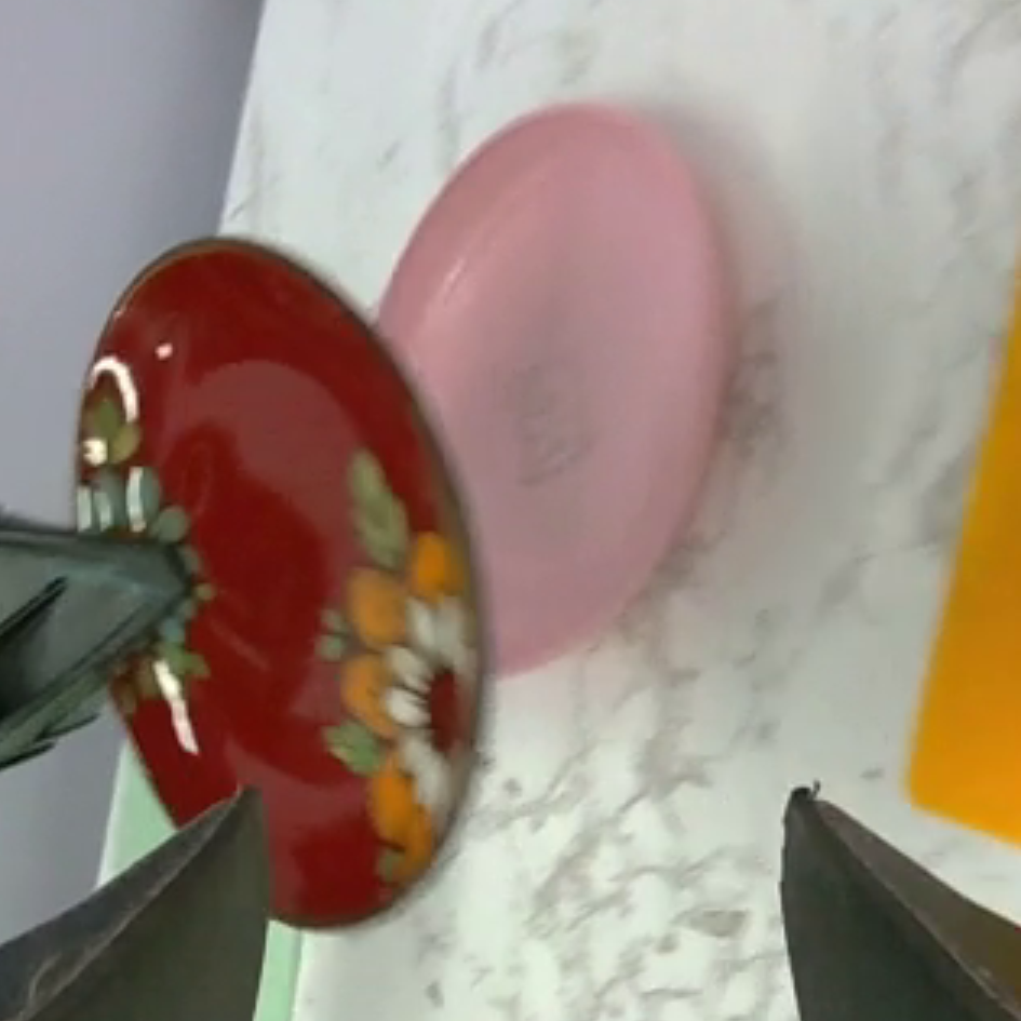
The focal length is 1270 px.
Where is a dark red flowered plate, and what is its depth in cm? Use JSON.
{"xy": [257, 435], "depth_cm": 29.2}
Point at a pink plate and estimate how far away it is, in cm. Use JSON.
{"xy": [559, 290], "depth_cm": 46.1}
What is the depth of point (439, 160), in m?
0.537
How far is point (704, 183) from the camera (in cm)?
40.9
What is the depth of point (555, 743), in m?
0.440
